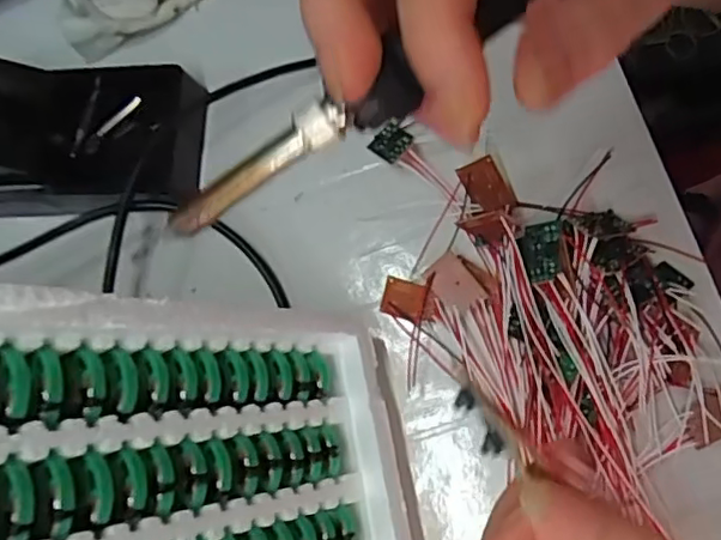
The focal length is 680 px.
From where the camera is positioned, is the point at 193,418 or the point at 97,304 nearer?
the point at 97,304

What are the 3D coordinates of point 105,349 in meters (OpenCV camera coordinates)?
(-0.079, 0.026, 0.243)

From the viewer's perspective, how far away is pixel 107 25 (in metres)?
0.395

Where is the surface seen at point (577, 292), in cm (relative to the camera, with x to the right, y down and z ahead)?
(9.7, 1.0, 28.7)

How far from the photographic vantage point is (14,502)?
208 millimetres

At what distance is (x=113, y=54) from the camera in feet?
1.330

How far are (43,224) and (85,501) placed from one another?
208 millimetres

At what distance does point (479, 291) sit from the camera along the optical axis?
0.316 m

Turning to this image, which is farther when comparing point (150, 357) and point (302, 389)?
point (302, 389)

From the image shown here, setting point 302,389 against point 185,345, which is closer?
point 185,345

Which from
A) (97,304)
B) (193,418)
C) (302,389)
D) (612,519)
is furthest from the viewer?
(302,389)

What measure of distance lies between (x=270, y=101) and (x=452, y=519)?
22.9cm

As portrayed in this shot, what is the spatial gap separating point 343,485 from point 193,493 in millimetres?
66

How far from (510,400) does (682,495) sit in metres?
0.085

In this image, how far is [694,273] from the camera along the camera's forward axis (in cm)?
29.9

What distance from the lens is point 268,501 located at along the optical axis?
0.865 feet

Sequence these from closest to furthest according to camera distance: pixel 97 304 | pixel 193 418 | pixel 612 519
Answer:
pixel 612 519, pixel 97 304, pixel 193 418

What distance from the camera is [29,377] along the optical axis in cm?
22.5

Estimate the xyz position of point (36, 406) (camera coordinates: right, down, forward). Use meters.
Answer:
(-0.090, 0.040, 0.221)

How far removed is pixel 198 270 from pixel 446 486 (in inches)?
6.39

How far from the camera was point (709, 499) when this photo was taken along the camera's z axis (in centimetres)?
27.3

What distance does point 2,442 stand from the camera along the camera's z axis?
8.34 inches
